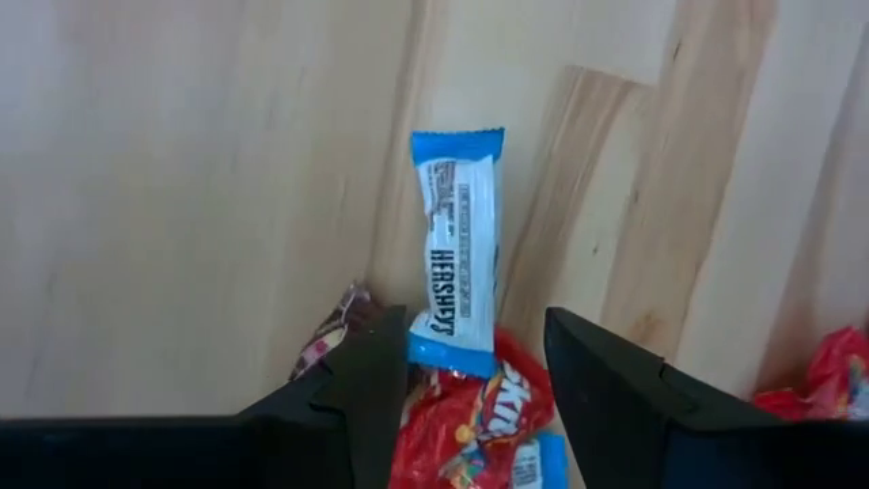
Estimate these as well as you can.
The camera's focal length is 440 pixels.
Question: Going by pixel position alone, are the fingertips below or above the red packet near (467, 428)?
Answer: Above

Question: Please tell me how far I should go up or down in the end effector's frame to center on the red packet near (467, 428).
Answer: Down by 5.9 centimetres

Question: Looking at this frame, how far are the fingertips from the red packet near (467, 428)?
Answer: About 6.6 centimetres

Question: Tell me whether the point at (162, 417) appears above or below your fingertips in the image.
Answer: Below

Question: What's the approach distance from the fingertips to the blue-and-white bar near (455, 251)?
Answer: About 5.0 centimetres

